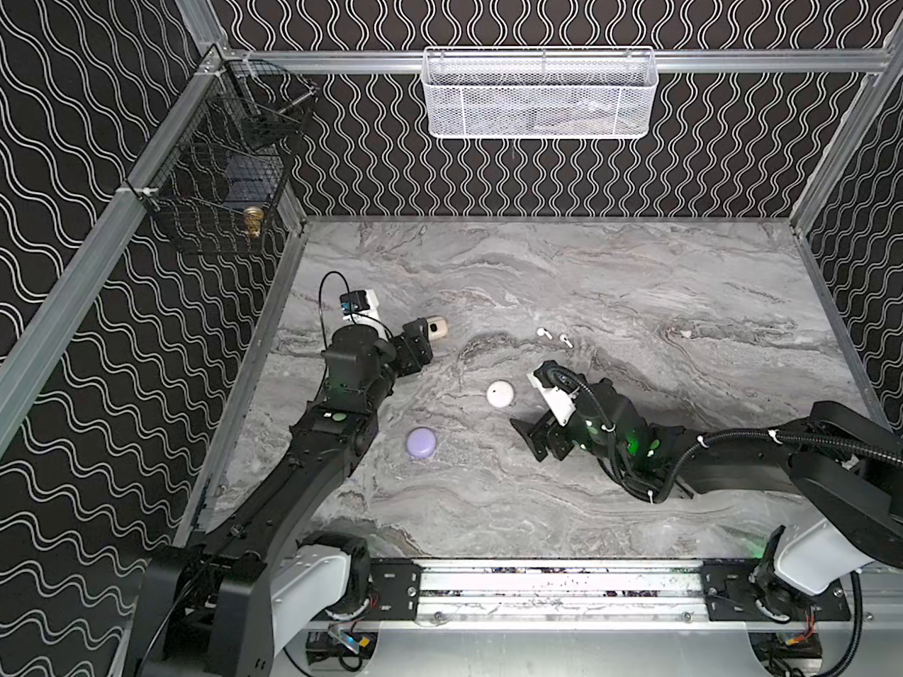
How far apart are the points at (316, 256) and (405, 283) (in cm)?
21.8
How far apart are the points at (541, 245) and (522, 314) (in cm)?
19.2
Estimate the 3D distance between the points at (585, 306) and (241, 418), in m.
0.673
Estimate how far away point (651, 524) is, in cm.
82.2
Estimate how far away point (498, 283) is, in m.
1.118
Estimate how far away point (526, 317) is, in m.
1.066
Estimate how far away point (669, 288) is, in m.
1.110
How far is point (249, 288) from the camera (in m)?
1.080
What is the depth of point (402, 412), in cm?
93.6
